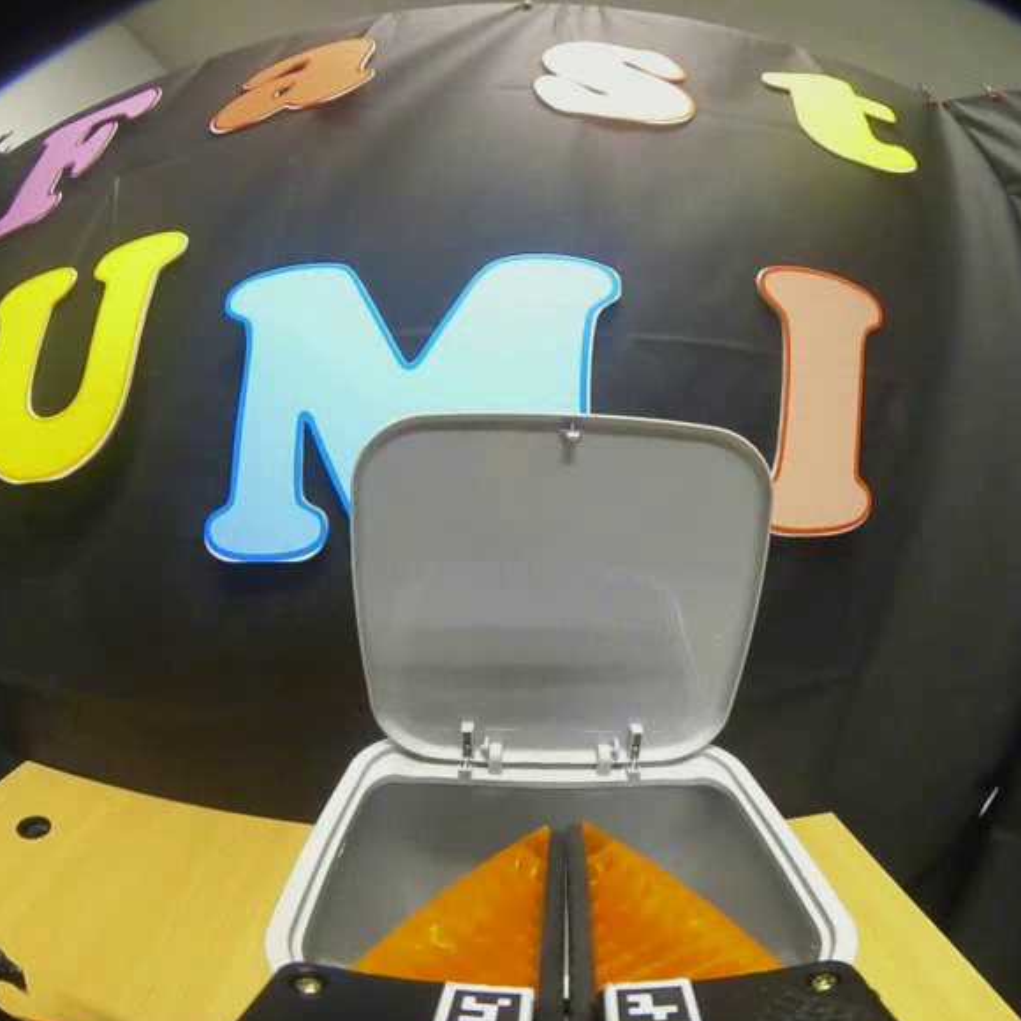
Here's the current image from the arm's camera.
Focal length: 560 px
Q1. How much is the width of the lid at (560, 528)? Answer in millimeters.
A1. 183mm.

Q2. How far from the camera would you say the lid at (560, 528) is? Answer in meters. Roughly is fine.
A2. 0.23m.

